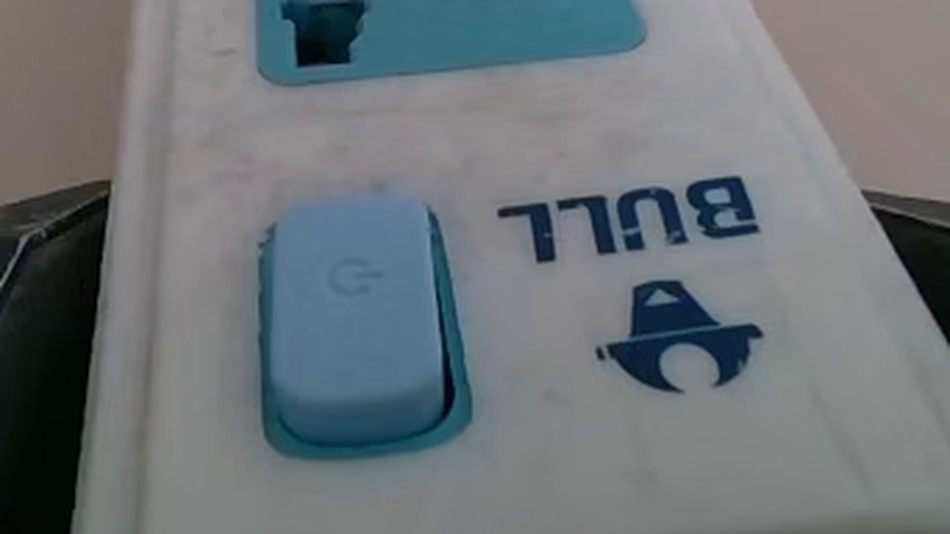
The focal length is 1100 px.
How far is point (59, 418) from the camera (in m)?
0.07
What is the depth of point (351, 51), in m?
0.09
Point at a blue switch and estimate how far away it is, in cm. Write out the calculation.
Position in the image: (348, 337)
Endpoints: (348, 196), (366, 451)
Size in the image = √((366 − 348)² + (451 − 196)²) = 256 px
Physical size ≈ 1.6 cm
Depth = focal length × physical size / size in the image = 1100 × 1.6 / 256 = 6.9 cm
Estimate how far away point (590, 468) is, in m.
0.06
